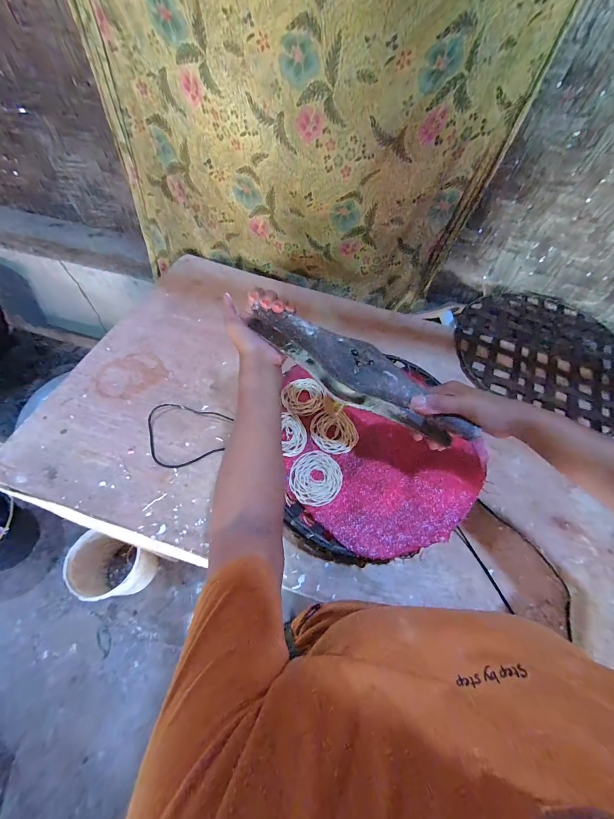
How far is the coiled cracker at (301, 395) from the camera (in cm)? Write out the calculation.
Edges: (281, 395), (327, 395)
Real span across the line of sight: about 7.8 cm
Span in the image = 327 - 281 = 46 px
Focal length: about 320 px
Distance from the camera = focal length * real span / span in the image = 320 * 7.8 / 46 = 54.3 cm
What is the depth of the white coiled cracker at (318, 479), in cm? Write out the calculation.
Edges: (315, 450), (315, 507)
Real span across the line of sight: about 8.4 cm
Span in the image = 507 - 450 = 57 px
Distance from the camera = focal length * real span / span in the image = 320 * 8.4 / 57 = 47.2 cm
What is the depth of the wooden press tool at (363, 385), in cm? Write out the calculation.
Edges: (268, 309), (447, 447)
Real span across the line of sight: about 28.8 cm
Span in the image = sqrt((447 - 268)^2 + (447 - 309)^2) = 226 px
Distance from the camera = focal length * real span / span in the image = 320 * 28.8 / 226 = 40.8 cm
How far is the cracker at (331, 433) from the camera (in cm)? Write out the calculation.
Edges: (309, 433), (358, 433)
Real span across the line of sight: about 7.8 cm
Span in the image = 358 - 309 = 49 px
Distance from the camera = focal length * real span / span in the image = 320 * 7.8 / 49 = 50.9 cm
